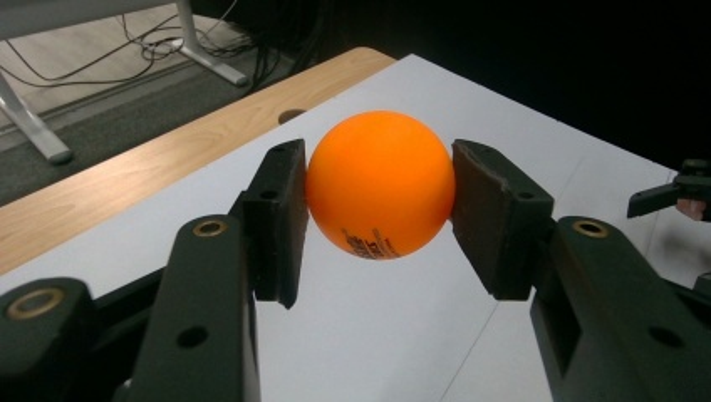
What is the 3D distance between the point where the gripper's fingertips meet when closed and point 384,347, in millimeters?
195

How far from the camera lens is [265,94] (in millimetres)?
520

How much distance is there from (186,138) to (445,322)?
14.08 inches

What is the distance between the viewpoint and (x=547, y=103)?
43.21 inches

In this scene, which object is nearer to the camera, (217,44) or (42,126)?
(42,126)

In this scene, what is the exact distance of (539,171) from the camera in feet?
1.422

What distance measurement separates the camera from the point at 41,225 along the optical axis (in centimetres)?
33.2

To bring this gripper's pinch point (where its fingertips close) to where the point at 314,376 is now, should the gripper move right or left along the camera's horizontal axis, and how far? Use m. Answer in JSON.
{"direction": "left", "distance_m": 0.033}

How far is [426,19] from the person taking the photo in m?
1.308

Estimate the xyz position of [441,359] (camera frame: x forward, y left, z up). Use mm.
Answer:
(266, -63, -116)

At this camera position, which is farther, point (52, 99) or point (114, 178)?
point (52, 99)

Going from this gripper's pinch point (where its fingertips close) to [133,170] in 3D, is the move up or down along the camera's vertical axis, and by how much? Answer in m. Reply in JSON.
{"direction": "up", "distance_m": 0.029}

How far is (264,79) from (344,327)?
68.76 inches

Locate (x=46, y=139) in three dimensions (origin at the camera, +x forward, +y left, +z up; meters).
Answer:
(1.292, 1.107, 0.221)

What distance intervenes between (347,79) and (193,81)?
1458 millimetres

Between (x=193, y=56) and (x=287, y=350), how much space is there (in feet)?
6.460

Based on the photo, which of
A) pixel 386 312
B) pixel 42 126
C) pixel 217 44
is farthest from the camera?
pixel 217 44

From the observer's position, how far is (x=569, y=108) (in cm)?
105.4

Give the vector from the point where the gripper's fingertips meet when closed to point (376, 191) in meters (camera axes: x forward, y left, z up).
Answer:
(-0.028, 0.000, -0.003)

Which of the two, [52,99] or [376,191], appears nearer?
[376,191]

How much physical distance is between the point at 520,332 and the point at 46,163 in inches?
62.68

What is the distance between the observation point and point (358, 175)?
0.080 meters

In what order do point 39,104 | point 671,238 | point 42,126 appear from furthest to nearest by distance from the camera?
point 39,104
point 42,126
point 671,238

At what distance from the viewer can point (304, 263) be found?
308 mm

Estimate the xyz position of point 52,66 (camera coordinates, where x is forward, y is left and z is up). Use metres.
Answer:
(1.706, 1.429, 0.640)

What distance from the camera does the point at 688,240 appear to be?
380mm

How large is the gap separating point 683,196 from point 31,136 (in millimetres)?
1772
